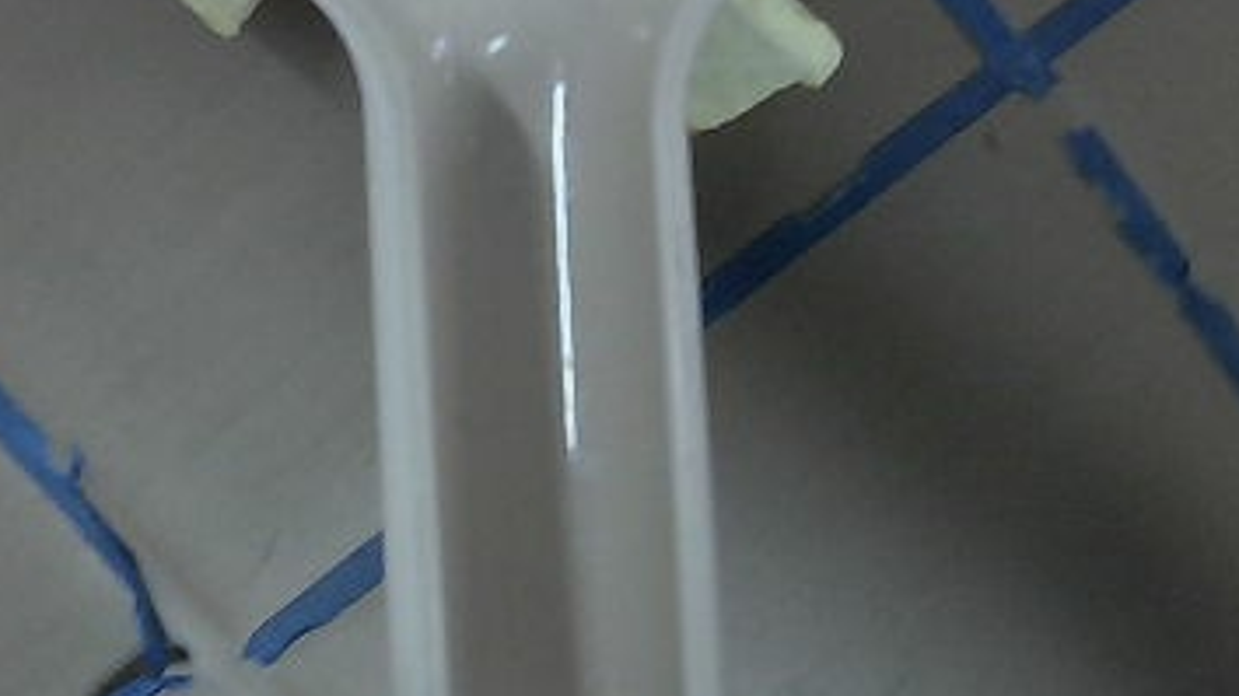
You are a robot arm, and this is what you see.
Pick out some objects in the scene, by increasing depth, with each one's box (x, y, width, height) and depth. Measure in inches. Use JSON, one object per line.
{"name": "blue tape", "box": [704, 70, 304, 255], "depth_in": 15.1}
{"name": "blue tape", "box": [245, 535, 140, 130], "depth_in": 15.6}

